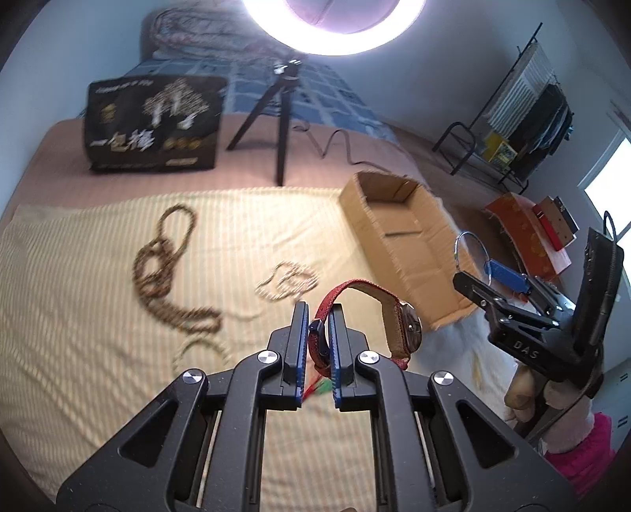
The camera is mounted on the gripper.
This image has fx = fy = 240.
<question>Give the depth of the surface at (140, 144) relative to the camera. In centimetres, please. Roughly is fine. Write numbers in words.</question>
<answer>Twenty-six centimetres</answer>
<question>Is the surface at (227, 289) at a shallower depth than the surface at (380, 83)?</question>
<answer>Yes</answer>
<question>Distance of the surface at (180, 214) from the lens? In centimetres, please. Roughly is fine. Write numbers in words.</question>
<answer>Twenty-nine centimetres</answer>
